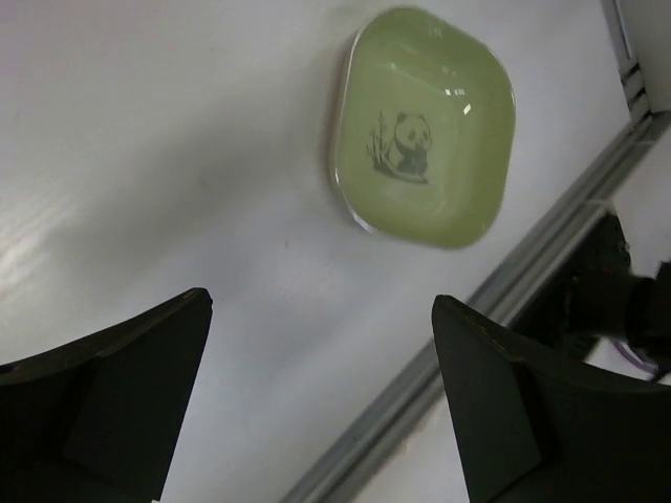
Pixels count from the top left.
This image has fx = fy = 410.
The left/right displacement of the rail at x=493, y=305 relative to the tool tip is 14cm to the right.
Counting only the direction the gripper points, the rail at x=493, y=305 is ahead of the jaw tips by 11cm.
